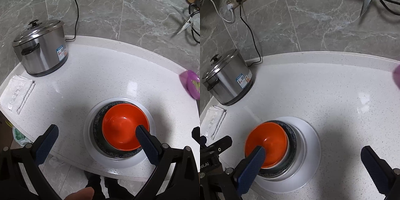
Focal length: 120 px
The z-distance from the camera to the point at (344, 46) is 41 centimeters.
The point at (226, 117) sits 46 centimeters from the camera.
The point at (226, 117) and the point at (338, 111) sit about 48 centimeters from each other.
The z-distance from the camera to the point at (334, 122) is 30 centimeters.
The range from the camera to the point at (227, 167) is 29 centimeters.
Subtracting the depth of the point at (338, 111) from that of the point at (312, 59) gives 19 centimeters.
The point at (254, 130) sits 25 centimeters from the camera.
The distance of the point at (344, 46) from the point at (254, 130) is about 43 centimeters.
